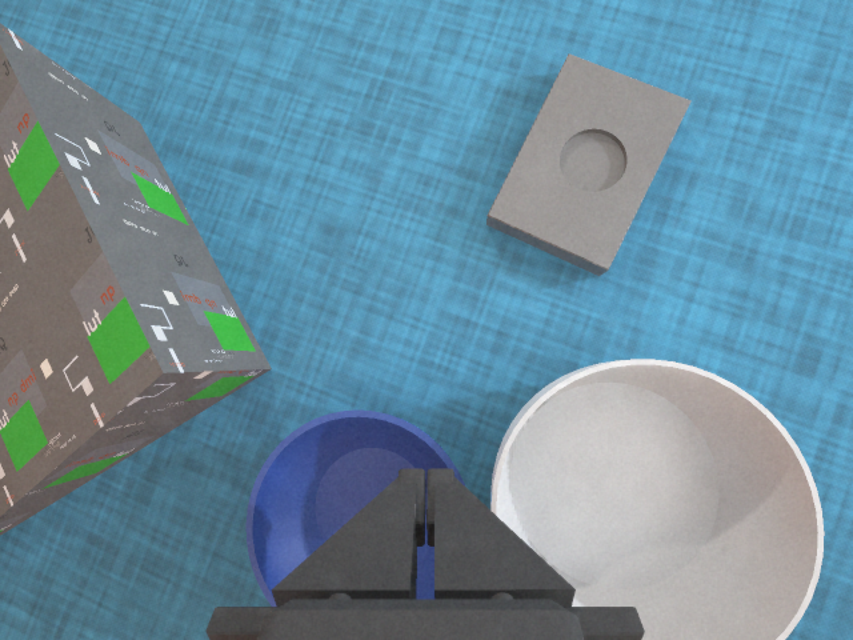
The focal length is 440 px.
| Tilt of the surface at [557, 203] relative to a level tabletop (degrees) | 0 |
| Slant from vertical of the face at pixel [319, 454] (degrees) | 44 |
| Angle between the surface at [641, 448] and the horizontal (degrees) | 0 |
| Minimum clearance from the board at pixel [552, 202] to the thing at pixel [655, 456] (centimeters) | 4.0 |
